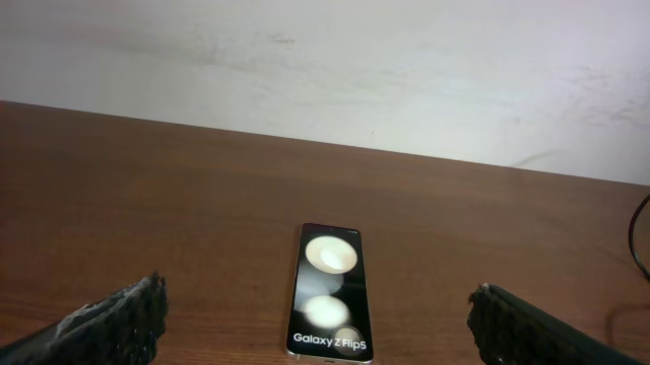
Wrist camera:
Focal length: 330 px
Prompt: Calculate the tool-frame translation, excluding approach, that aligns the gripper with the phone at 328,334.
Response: Go 0.3 cm right and 16.3 cm down.

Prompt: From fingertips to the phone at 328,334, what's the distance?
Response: Something like 20.4 cm.

